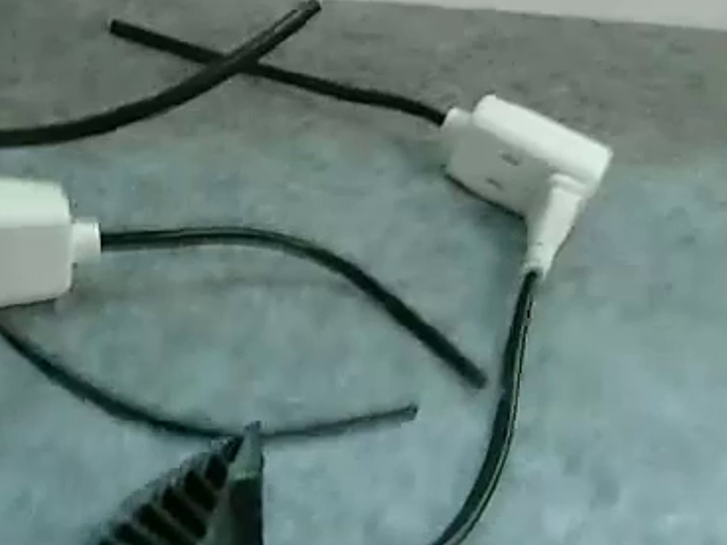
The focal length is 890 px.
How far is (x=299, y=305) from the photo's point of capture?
25.7 centimetres

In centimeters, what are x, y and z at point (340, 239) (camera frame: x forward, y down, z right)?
(28.4, -1.0, -0.7)

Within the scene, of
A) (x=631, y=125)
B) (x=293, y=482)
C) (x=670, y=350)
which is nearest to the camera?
(x=293, y=482)

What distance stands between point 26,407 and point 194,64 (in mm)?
171

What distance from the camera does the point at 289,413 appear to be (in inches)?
8.93

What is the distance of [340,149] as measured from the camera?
32.0 cm

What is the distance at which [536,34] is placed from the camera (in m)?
0.430

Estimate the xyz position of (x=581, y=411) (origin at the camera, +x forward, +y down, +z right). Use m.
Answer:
(0.257, 0.040, 0.062)

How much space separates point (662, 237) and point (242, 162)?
0.155 m

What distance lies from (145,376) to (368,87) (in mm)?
175

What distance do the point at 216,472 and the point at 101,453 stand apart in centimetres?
10.1

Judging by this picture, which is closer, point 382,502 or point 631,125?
point 382,502

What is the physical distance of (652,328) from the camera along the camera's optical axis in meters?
0.294

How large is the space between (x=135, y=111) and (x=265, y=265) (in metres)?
0.064

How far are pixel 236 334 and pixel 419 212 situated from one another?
9.1 centimetres

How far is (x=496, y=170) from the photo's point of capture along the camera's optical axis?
0.311m

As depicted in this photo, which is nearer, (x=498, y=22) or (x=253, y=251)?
(x=253, y=251)

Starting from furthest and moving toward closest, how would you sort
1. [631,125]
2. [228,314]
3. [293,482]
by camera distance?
1. [631,125]
2. [228,314]
3. [293,482]

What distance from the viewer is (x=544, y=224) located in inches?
11.44

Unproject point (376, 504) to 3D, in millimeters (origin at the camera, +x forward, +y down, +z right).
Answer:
(213, 56, 3)

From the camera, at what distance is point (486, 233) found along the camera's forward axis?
0.307 meters

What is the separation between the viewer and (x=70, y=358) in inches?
8.68
